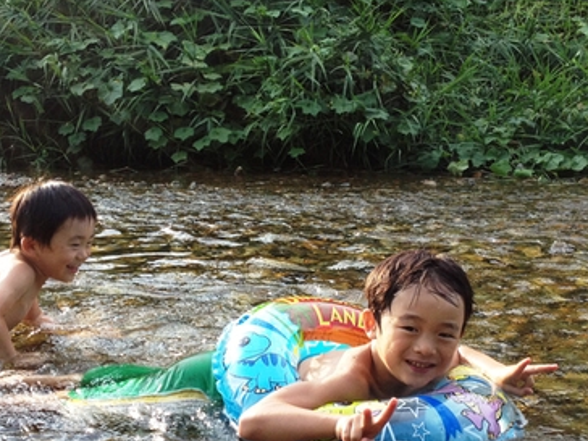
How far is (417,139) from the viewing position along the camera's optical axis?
891 cm

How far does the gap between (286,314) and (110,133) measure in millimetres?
5974

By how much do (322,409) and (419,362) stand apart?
0.99 ft

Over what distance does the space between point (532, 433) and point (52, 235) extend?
1.98 meters

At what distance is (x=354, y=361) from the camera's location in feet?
10.4

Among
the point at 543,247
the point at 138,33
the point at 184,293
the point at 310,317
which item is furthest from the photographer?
the point at 138,33

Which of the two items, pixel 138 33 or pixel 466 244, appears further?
pixel 138 33

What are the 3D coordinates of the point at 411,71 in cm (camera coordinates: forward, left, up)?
(908, -99, 126)

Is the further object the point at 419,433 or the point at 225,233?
the point at 225,233

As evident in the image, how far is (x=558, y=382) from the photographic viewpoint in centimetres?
367

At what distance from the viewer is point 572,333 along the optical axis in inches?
167

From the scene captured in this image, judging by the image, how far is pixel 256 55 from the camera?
30.2 feet

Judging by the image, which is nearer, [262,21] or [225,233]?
[225,233]

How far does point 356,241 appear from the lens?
6.11 meters

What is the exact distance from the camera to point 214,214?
7.04 m

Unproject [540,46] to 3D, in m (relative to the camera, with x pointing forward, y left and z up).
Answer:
(9.71, -2.23, 1.58)

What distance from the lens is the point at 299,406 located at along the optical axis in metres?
3.03

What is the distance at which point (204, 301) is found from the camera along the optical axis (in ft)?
15.9

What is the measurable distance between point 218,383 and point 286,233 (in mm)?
3078

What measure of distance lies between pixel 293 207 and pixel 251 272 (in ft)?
6.38

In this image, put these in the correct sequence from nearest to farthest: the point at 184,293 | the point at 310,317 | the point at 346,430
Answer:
the point at 346,430
the point at 310,317
the point at 184,293

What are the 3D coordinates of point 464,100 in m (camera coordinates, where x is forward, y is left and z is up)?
(9.24, -1.47, 1.03)

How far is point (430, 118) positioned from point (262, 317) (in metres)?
5.88
